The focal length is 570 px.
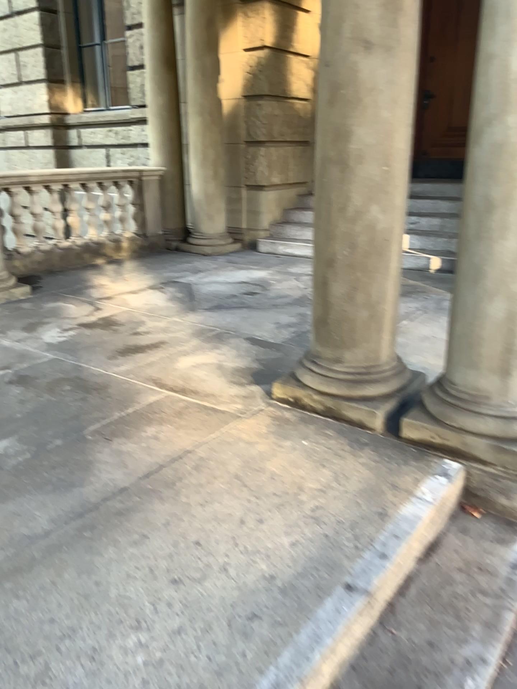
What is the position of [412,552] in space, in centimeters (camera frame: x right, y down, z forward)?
(52, 72, 192)

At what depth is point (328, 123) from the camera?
7.82 ft

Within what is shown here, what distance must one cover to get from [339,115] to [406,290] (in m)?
2.75

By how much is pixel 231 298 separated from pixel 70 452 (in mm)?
2500

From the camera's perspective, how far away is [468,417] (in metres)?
2.29

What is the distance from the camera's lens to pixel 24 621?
4.98 ft

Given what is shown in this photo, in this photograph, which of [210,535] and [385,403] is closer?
[210,535]

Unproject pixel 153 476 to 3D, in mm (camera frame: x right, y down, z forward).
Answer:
(-399, 536, 2186)

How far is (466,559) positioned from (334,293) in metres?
1.19

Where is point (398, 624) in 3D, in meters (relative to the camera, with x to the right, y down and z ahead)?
(0.42, 0.86, 1.71)

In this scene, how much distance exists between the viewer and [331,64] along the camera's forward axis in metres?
2.32

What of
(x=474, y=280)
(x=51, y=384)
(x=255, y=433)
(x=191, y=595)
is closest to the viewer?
(x=191, y=595)

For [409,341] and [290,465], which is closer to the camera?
[290,465]

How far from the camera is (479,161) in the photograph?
211cm

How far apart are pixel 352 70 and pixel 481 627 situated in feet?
6.64

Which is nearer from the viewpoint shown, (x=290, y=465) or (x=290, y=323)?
(x=290, y=465)

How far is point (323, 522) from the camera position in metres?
1.93

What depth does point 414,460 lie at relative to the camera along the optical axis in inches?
91.8

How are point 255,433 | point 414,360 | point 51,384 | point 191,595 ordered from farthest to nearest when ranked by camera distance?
point 414,360 → point 51,384 → point 255,433 → point 191,595

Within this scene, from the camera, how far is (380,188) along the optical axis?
243 cm

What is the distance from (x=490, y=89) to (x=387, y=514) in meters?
1.60

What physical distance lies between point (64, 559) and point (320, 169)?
1819 millimetres

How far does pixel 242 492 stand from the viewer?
82.4 inches
